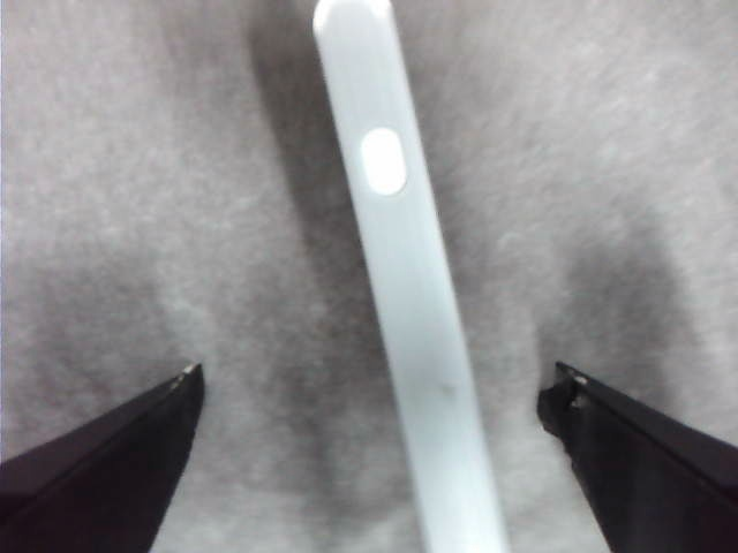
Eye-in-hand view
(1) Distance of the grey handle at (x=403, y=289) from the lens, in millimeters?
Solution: Close to 124 millimeters.
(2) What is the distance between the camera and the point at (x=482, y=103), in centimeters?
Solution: About 15 centimeters from the camera.
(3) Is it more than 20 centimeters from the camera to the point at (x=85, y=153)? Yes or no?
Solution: no
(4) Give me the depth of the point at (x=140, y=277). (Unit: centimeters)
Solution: That's 14 centimeters.
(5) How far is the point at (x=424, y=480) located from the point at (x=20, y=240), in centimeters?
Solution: Close to 12 centimeters.
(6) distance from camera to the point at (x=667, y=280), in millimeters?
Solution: Its depth is about 144 millimeters.
